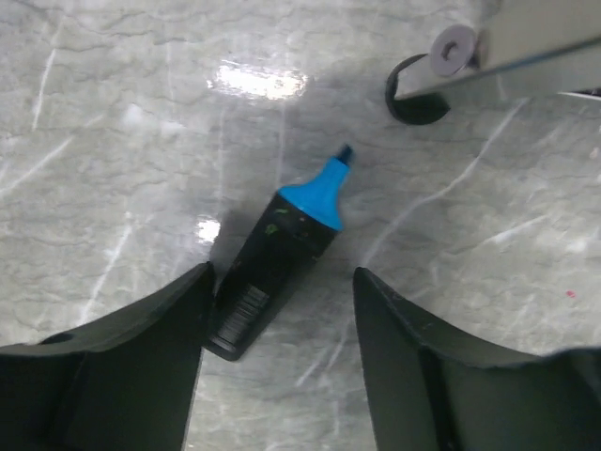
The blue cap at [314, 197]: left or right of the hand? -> Right
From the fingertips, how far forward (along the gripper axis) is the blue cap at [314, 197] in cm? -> Around 1.1 centimetres
